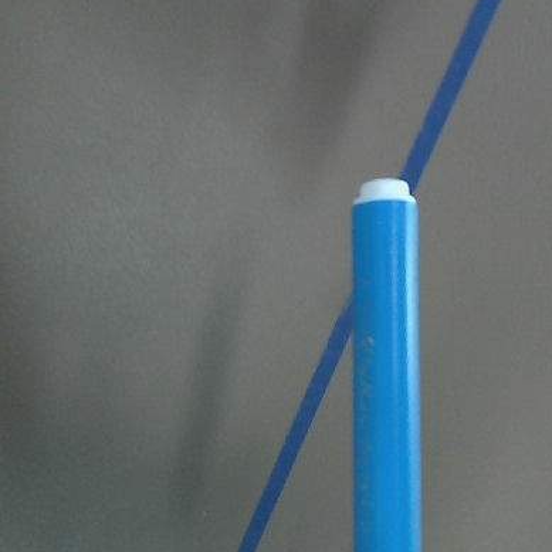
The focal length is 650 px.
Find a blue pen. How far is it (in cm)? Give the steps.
Location: (383, 212)
Endpoints: (354, 390), (418, 390)
Apparent size = 418 − 354 = 64 px
Actual size ≈ 1.4 cm
Distance = focal length × actual size / apparent size = 650 × 1.4 / 64 = 14.2 cm
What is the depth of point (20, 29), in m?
0.23
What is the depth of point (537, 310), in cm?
34.4
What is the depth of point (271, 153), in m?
0.27
